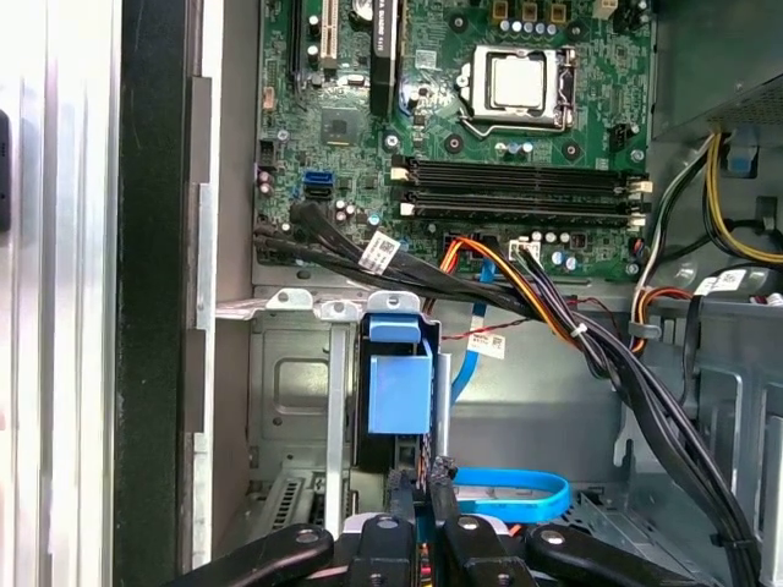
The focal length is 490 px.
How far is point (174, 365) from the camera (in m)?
0.14
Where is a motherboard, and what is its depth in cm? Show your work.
Location: (436, 121)
Edges: (258, 140), (646, 140)
Span in pixels = 646 - 258 = 388 px
Real span ≈ 24.2 cm
Distance from the camera = focal length × real span / span in pixels = 490 × 24.2 / 388 = 30.6 cm
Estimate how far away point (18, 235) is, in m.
0.30
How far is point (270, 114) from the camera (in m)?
0.29
